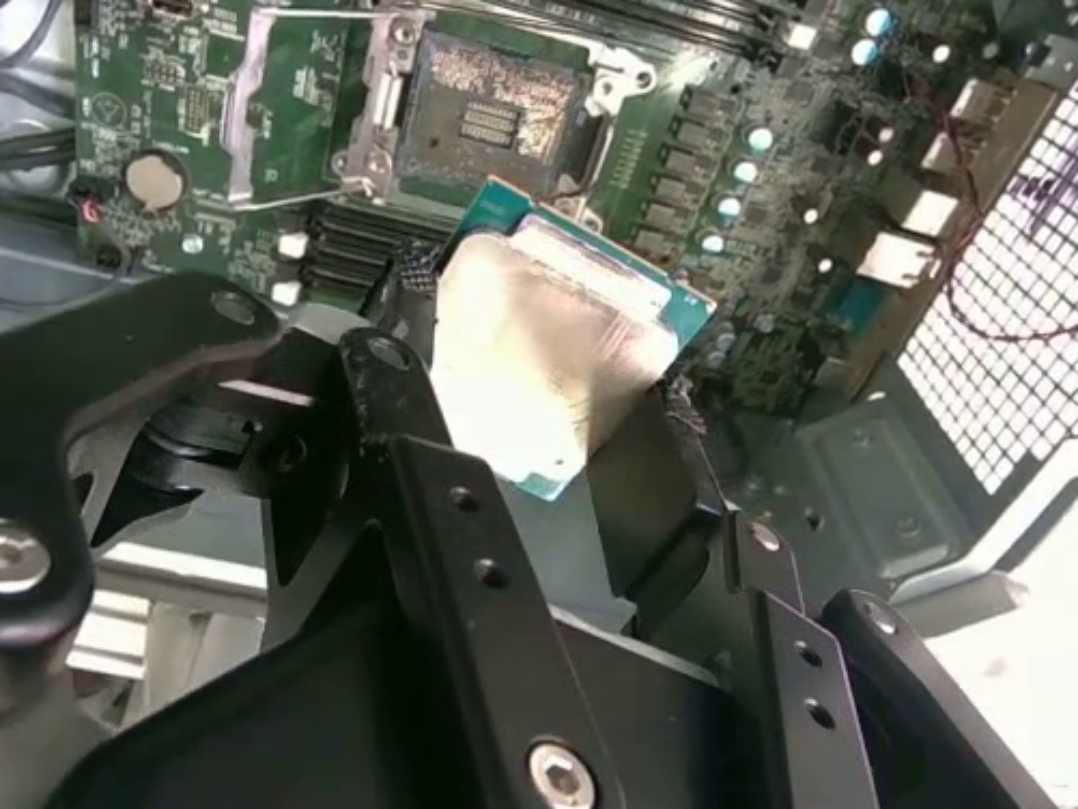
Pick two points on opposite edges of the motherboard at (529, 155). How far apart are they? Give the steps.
True size: about 30.3 cm
Endpoints: (78, 155), (939, 155)
Apparent size = 939 - 78 = 861 px
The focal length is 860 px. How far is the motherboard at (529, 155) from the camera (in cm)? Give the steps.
Distance from the camera = focal length * true size / apparent size = 860 * 30.3 / 861 = 30.3 cm
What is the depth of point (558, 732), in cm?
6.5
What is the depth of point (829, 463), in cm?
30.0
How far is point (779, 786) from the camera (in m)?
0.072
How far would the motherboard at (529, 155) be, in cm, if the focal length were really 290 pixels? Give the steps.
Distance from the camera = focal length * true size / apparent size = 290 * 30.3 / 861 = 10.2 cm
